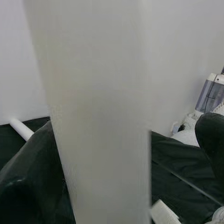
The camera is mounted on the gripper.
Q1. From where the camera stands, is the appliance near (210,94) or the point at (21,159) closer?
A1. point at (21,159)

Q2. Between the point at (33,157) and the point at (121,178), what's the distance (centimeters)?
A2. 2.9

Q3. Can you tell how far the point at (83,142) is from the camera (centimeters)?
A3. 6.3

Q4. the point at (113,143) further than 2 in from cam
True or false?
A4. True

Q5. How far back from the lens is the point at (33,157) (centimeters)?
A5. 6.1

